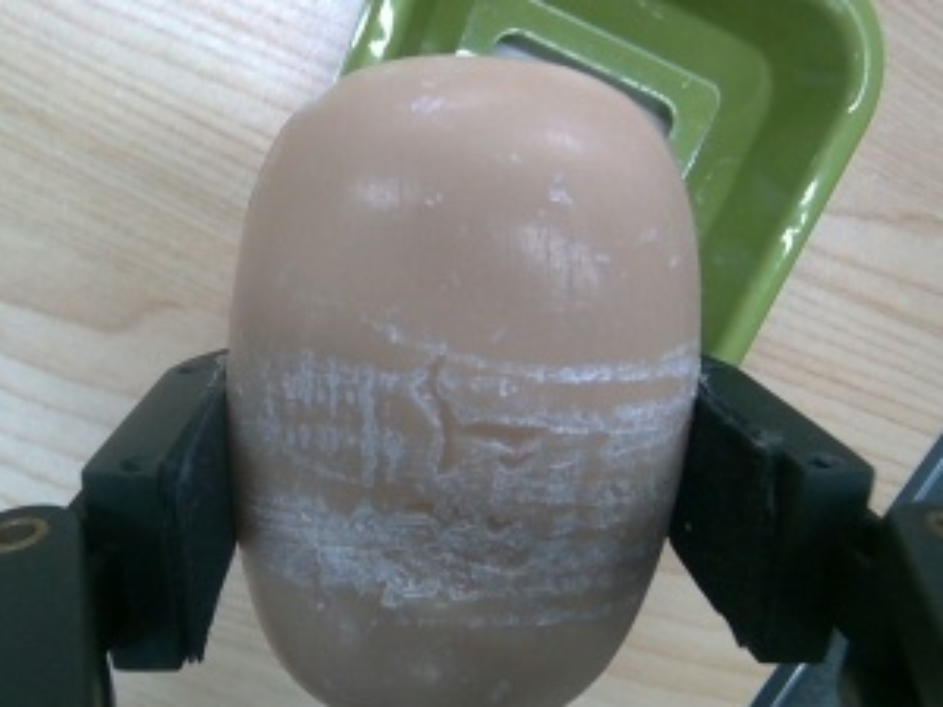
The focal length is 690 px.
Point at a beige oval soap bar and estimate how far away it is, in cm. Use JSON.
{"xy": [466, 359], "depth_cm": 6.9}
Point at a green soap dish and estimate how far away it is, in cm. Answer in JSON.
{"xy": [752, 70], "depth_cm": 14.2}
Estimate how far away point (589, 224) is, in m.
0.068
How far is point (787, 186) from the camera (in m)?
0.135
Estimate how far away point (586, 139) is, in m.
0.067
